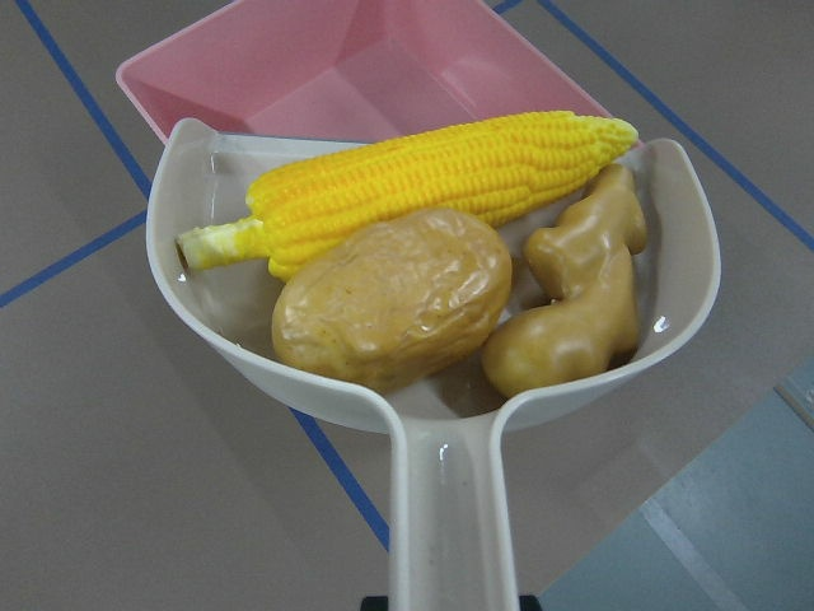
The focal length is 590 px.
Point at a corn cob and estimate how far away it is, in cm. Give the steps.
Pixel: (496, 168)
Edge pixels: (179, 249), (636, 132)
Apparent size = sqrt((636 - 179)^2 + (249 - 132)^2) = 472 px
Real size ≈ 18.6 cm
Distance from the camera = focal length * real size / apparent size = 590 * 18.6 / 472 = 23.2 cm
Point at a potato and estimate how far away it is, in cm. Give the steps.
Pixel: (400, 302)
Edge pixels: (357, 232), (427, 373)
Apparent size = sqrt((427 - 357)^2 + (373 - 232)^2) = 157 px
Real size ≈ 5.6 cm
Distance from the camera = focal length * real size / apparent size = 590 * 5.6 / 157 = 21.0 cm
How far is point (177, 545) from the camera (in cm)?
38.9
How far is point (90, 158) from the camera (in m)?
0.495
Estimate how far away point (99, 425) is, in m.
0.417
